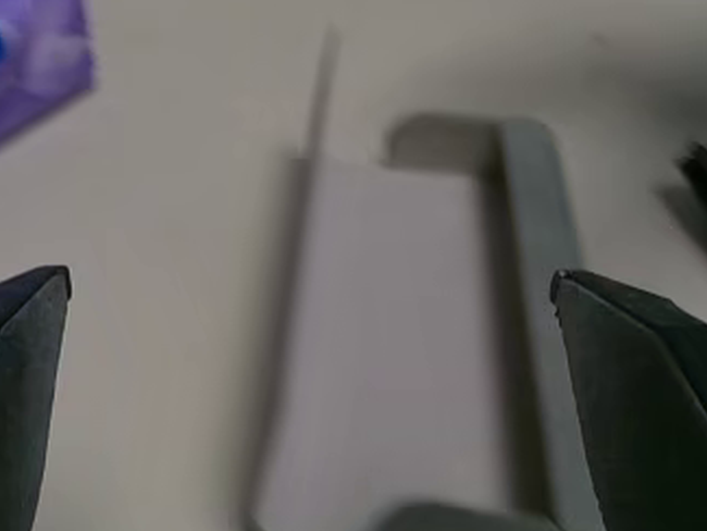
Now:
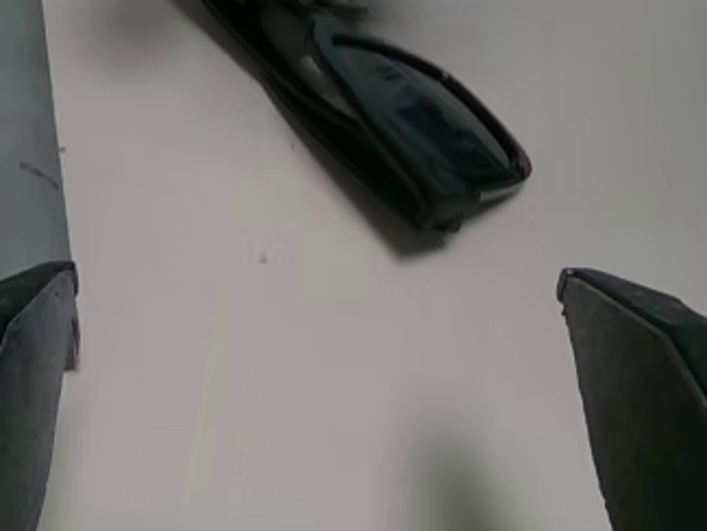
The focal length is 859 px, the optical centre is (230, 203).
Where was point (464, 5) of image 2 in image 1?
out of view
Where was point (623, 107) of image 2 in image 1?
out of view
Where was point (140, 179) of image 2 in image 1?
hidden
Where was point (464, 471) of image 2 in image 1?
out of view
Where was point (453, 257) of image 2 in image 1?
out of view
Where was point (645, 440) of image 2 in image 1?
on the gripper
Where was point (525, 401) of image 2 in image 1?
out of view
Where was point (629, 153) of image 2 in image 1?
out of view
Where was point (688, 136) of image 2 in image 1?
out of view
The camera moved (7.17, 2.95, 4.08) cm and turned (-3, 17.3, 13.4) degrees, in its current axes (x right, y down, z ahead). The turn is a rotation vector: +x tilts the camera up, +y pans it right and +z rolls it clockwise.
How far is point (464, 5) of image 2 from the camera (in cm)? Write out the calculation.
In image 1: out of view, so can't triangulate
Estimated depth ≈ 26.8 cm
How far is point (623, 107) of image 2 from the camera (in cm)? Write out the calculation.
In image 1: out of view, so can't triangulate
Estimated depth ≈ 22.8 cm
